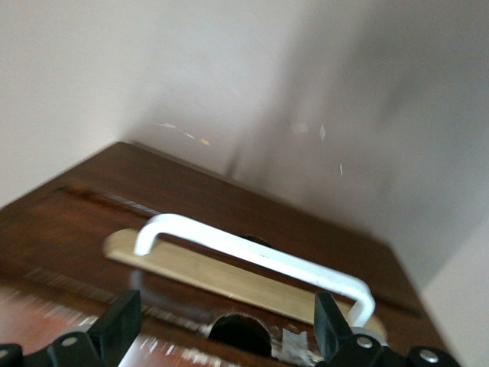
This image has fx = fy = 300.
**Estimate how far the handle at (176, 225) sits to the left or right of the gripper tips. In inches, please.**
left: 1.3 inches

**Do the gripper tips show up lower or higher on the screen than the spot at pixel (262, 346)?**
higher

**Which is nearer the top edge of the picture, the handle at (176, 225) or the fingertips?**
the handle at (176, 225)

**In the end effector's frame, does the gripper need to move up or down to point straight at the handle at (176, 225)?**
up

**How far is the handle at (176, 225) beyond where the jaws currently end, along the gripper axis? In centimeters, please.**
approximately 2.2 centimeters

